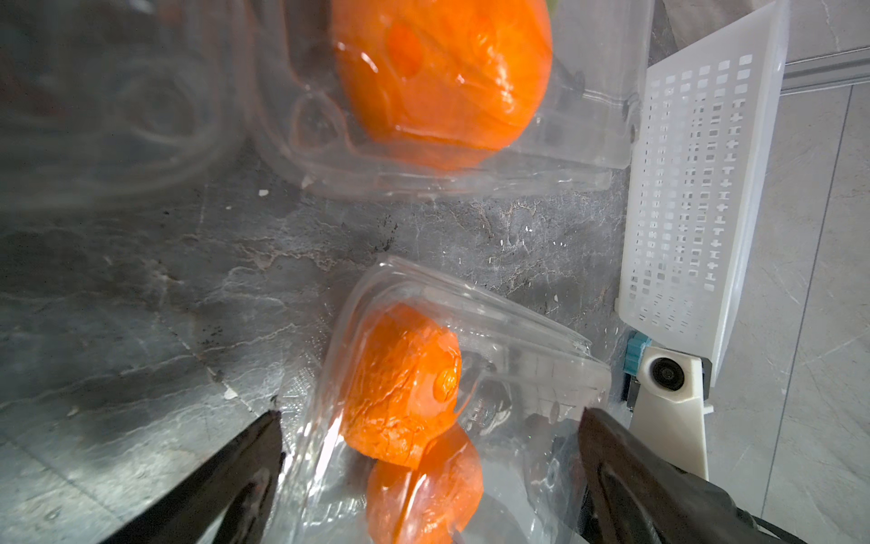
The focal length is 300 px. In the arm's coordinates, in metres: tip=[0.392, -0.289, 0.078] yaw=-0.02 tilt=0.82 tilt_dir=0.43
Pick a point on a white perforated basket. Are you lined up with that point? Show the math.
White perforated basket: pixel (711, 99)
Spot straight below the gripper: (413, 417)
Error right in the picture ~ 0.323 m
Error up in the picture ~ 0.156 m
Picture right, in the arm's axes = (cos(yaw), sin(yaw)) = (cos(-0.02), sin(-0.02)) = (1.000, -0.020)
Picture up, in the arm's axes = (-sin(yaw), cos(yaw)) = (0.020, 1.000)
Move = error right * picture right + error up * picture up = 0.323 * (1.000, -0.020) + 0.156 * (0.020, 1.000) = (0.326, 0.150) m
New position = tip + move = (0.392, -0.289) + (0.326, 0.150) = (0.718, -0.139) m
Distance to move = sqrt(0.326**2 + 0.150**2) = 0.359 m
Lined up (within 0.02 m)? 0.359 >= 0.02, so no
